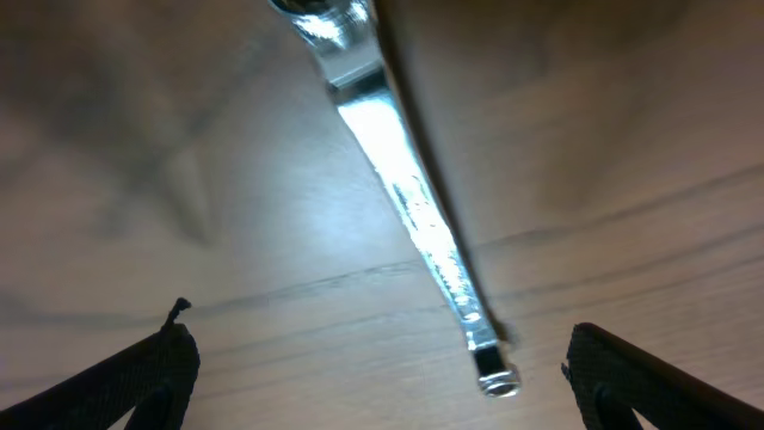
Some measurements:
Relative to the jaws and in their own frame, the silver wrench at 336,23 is 7 millimetres to the left, 73 millimetres up and 1 millimetre forward.
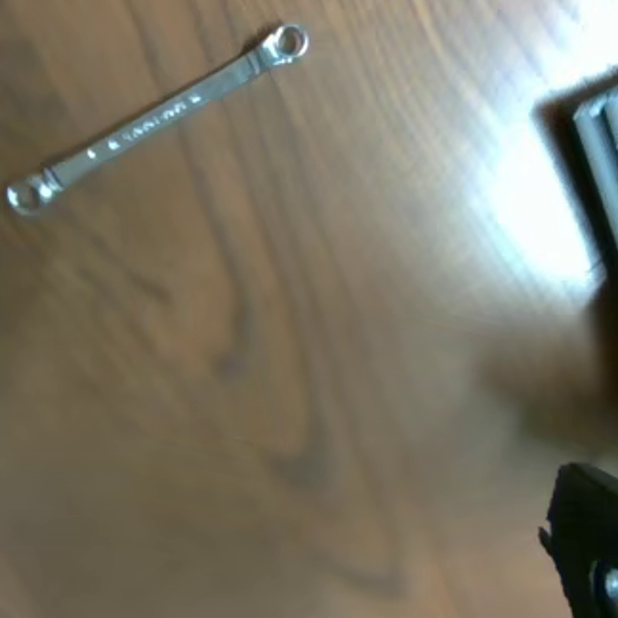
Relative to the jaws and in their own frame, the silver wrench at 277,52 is 12 millimetres to the right, 53 millimetres up and 228 millimetres forward.
